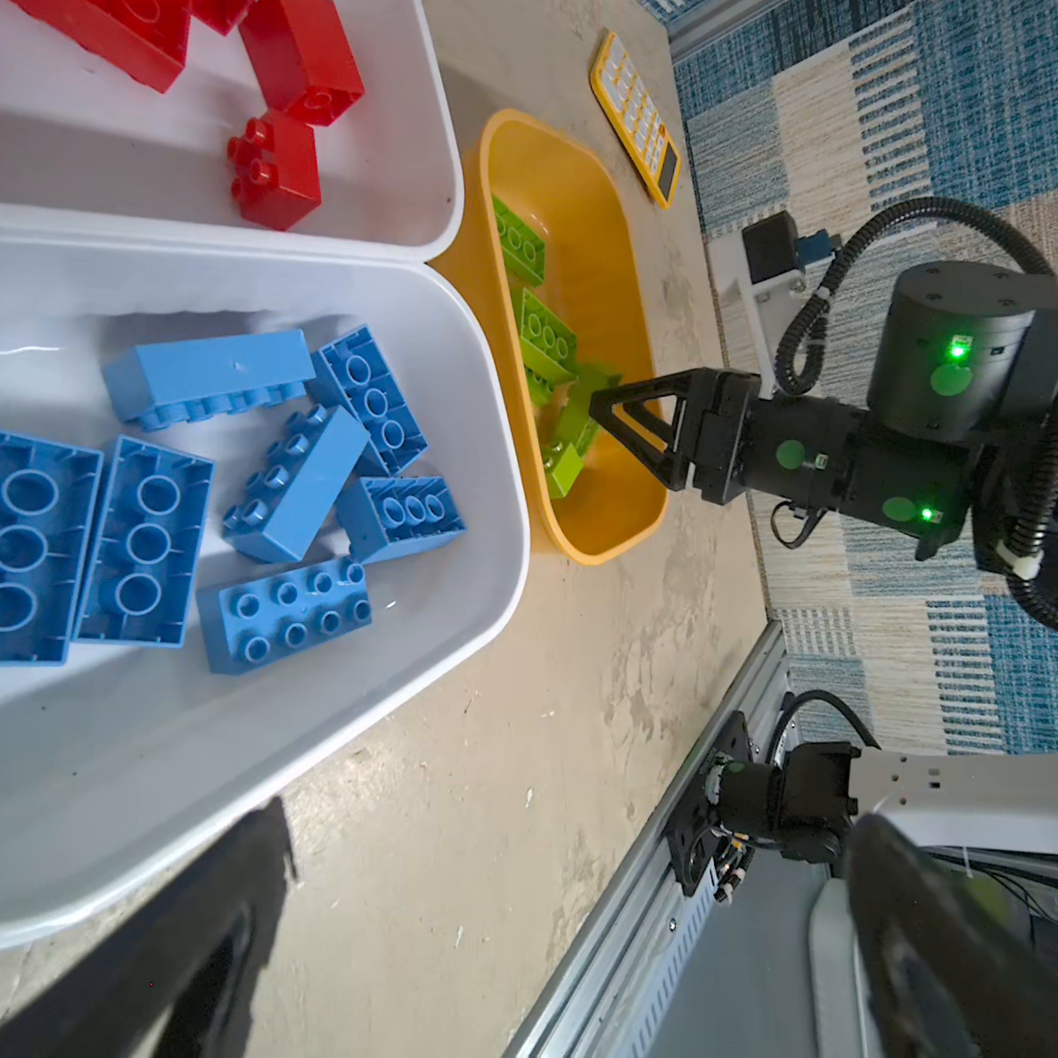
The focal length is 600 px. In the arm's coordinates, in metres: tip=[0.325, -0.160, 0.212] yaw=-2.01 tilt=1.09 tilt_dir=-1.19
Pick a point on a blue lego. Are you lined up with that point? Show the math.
Blue lego: pixel (17, 525)
Where the gripper would land if it went straight down: (117, 752)
Offset right in the image ≈ -0.041 m
Offset up in the image ≈ 0.065 m
Image right, in the arm's axes = (cos(yaw), sin(yaw)) = (cos(-2.01), sin(-2.01)) = (-0.425, -0.905)
Image up, in the arm's axes = (-sin(yaw), cos(yaw)) = (0.905, -0.425)
Move = offset right × image right + offset up × image up = -0.041 × (-0.425, -0.905) + 0.065 × (0.905, -0.425) = (0.076, 0.009) m
New position = tip + move = (0.325, -0.160) + (0.076, 0.009) = (0.401, -0.151) m
Length of the move = √(0.076² + 0.009²) = 0.077 m
Lined up (within 0.02 m)? 0.077 ≥ 0.02, so no
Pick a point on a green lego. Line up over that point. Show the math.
Green lego: pixel (545, 339)
Where the gripper would land if it went straight down: (117, 752)
Offset right in the image ≈ 0.187 m
Offset up in the image ≈ 0.215 m
Image right, in the arm's axes = (cos(yaw), sin(yaw)) = (cos(-2.01), sin(-2.01)) = (-0.425, -0.905)
Image up, in the arm's axes = (-sin(yaw), cos(yaw)) = (0.905, -0.425)
Move = offset right × image right + offset up × image up = 0.187 × (-0.425, -0.905) + 0.215 × (0.905, -0.425) = (0.115, -0.261) m
New position = tip + move = (0.325, -0.160) + (0.115, -0.261) = (0.440, -0.421) m
Length of the move = √(0.115² + (-0.261)²) = 0.285 m
Already lined up (within 0.02 m)? 0.285 ≥ 0.02, so no
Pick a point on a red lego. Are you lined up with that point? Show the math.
Red lego: pixel (291, 30)
Where the gripper would land if it went straight down: (117, 752)
Offset right in the image ≈ 0.010 m
Offset up in the image ≈ 0.273 m
Image right, in the arm's axes = (cos(yaw), sin(yaw)) = (cos(-2.01), sin(-2.01)) = (-0.425, -0.905)
Image up, in the arm's axes = (-sin(yaw), cos(yaw)) = (0.905, -0.425)
Move = offset right × image right + offset up × image up = 0.010 × (-0.425, -0.905) + 0.273 × (0.905, -0.425) = (0.243, -0.125) m
New position = tip + move = (0.325, -0.160) + (0.243, -0.125) = (0.568, -0.285) m
Length of the move = √(0.243² + (-0.125)²) = 0.273 m
Lined up (within 0.02 m)? 0.273 ≥ 0.02, so no
